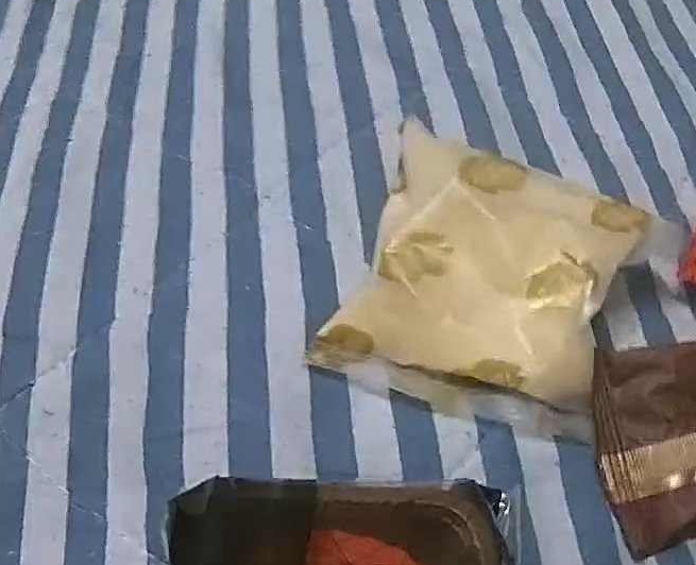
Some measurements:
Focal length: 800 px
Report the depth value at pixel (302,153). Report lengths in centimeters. 27.0
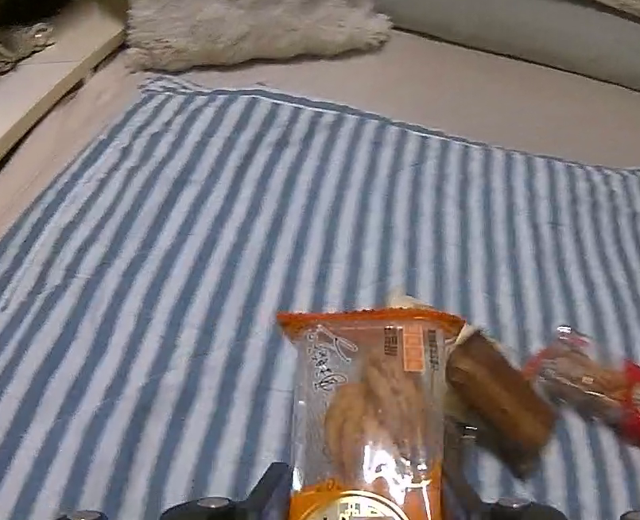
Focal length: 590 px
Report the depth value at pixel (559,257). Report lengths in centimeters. 47.0
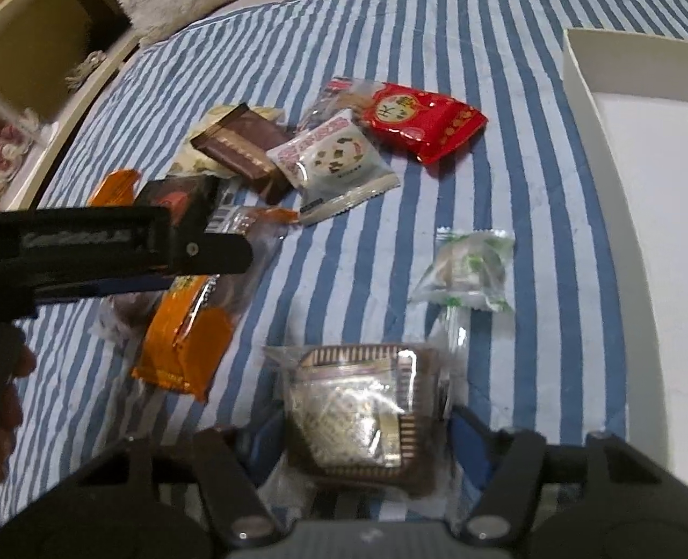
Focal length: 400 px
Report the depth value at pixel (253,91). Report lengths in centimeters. 36.4
